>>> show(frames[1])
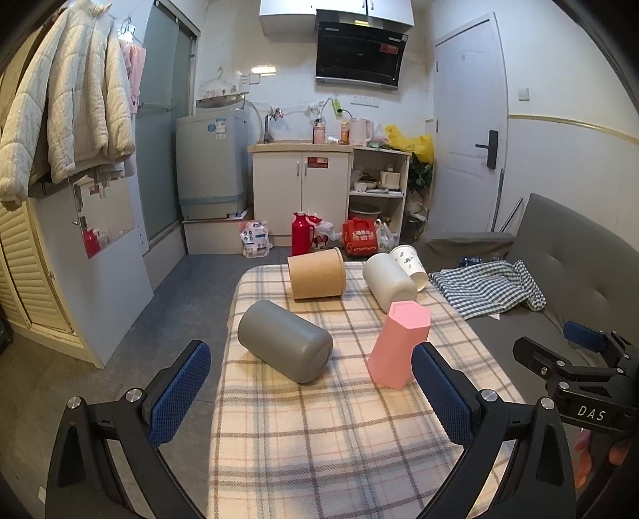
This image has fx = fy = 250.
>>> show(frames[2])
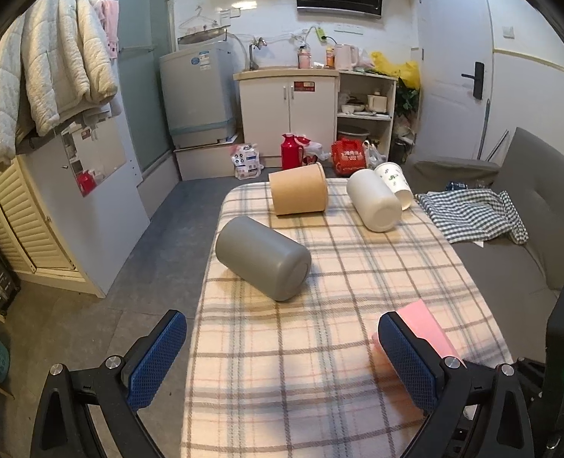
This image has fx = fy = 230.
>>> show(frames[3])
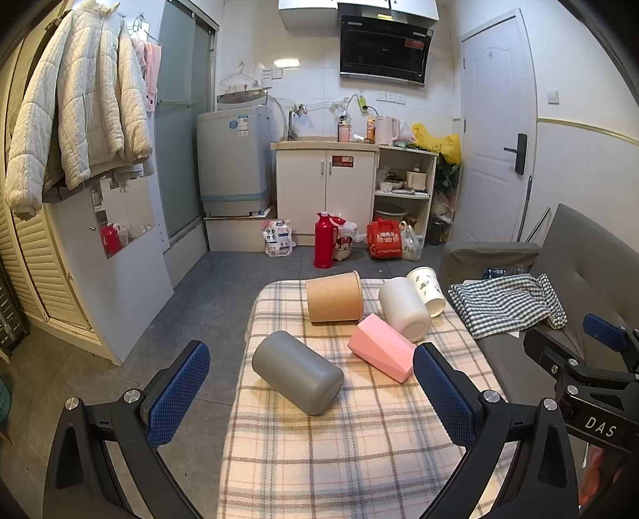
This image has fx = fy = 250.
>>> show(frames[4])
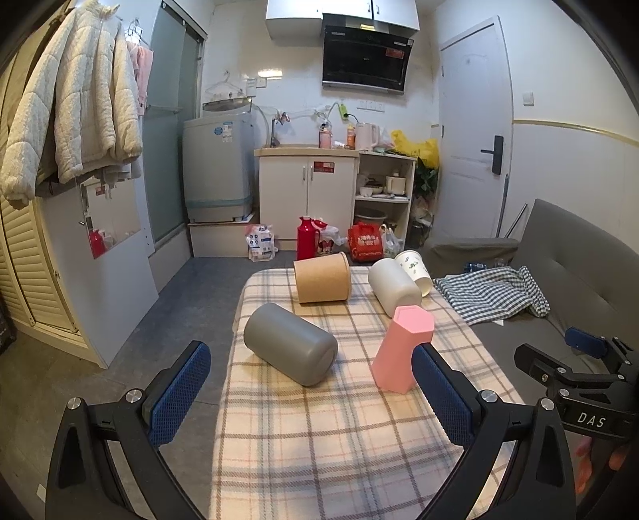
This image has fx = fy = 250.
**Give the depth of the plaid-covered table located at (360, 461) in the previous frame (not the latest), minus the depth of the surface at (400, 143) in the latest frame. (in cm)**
-158.4 cm

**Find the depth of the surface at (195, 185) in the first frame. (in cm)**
~157.2 cm

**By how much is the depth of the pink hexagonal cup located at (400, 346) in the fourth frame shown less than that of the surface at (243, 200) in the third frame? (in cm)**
145.4 cm

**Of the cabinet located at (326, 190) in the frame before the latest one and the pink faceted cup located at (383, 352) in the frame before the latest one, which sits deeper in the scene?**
the cabinet

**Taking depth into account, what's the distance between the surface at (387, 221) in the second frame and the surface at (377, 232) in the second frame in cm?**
~2.8 cm

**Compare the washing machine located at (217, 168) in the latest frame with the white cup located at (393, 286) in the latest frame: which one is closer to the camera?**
the white cup

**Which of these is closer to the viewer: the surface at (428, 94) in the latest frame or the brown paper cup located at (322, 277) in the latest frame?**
the brown paper cup located at (322, 277) in the latest frame

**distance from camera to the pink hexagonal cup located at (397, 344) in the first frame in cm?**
~24.4 cm

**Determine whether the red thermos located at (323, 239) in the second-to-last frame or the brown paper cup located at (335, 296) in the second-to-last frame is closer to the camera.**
the brown paper cup

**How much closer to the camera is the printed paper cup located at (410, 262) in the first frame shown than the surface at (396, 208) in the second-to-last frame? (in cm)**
149.8 cm

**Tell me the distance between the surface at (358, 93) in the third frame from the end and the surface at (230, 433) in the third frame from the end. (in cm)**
~217.1 cm

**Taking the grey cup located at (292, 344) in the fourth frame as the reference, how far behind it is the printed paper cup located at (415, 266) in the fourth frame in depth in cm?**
~18.9 cm

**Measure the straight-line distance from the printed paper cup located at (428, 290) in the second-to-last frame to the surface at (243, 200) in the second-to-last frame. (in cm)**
~155.2 cm

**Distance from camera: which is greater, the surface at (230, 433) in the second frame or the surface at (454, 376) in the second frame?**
the surface at (230, 433) in the second frame

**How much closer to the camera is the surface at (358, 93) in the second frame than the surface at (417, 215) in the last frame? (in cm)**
39.5 cm

